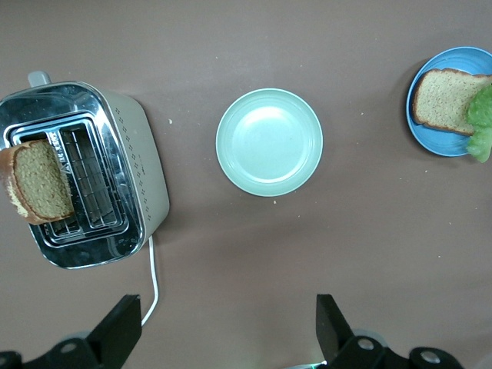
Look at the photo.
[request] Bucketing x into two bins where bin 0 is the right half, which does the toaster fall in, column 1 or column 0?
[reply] column 1
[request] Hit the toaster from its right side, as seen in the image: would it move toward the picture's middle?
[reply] no
